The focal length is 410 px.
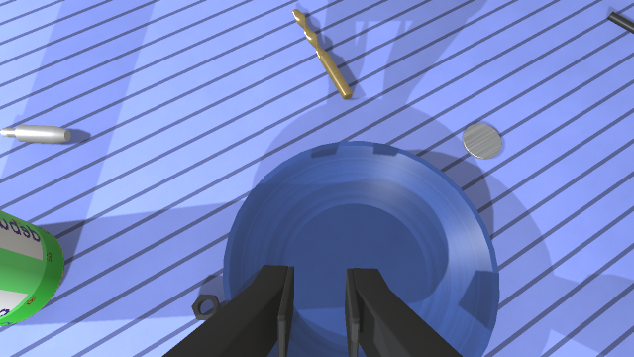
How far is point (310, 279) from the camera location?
0.226m

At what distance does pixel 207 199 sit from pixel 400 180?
0.113m

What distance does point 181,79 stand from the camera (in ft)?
0.893

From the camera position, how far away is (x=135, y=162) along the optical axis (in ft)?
0.820

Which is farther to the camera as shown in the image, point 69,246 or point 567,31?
point 567,31

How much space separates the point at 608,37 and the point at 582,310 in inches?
7.91

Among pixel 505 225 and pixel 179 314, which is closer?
pixel 179 314

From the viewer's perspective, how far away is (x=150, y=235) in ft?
0.769

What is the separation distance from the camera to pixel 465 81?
281 mm

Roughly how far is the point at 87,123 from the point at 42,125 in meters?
0.027

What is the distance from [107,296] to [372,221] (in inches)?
5.94

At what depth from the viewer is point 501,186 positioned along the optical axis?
0.835ft

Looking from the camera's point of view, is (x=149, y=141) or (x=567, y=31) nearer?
(x=149, y=141)

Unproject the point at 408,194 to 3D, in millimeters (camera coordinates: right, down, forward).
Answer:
(53, 9, 237)

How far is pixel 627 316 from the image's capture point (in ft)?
0.754

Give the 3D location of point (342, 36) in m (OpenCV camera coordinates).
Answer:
(0.018, -0.100, 0.291)

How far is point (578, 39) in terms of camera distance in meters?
0.299
